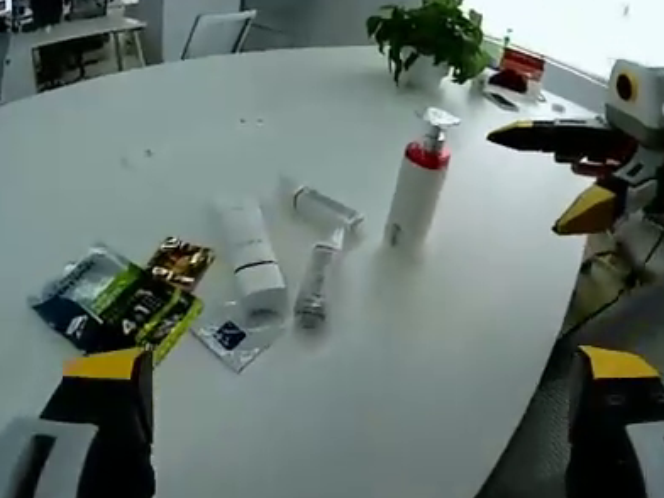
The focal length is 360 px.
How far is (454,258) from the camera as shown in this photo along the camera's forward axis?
0.417 metres

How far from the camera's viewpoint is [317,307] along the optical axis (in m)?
0.306

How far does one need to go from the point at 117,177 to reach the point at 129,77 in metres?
0.587

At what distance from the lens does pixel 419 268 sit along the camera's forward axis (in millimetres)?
398

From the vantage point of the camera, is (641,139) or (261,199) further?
(261,199)

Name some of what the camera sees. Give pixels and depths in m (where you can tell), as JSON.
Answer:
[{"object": "small clear packet", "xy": [234, 337]}, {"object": "pump bottle", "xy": [419, 188], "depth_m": 0.341}, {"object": "slimmer clear tube", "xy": [315, 283]}, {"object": "white desk", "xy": [365, 468], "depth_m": 0.228}, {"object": "fat white tube", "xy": [251, 260], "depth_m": 0.335}]

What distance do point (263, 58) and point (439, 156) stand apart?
100.0 centimetres

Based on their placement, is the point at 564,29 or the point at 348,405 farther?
the point at 564,29

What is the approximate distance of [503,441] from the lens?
0.244 m

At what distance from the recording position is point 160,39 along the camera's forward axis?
2.230 meters

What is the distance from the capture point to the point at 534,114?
41.13 inches

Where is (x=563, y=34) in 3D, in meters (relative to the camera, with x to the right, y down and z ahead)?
(1.520, -1.351, 1.670)

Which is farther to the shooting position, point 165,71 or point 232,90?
point 165,71

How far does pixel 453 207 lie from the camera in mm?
505

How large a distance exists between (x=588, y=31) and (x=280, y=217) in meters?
2.412

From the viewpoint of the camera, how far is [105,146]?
1.678 feet

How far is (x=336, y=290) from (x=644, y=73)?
1.137 feet

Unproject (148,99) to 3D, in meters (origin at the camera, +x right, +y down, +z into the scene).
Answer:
(-0.430, -0.325, 0.693)
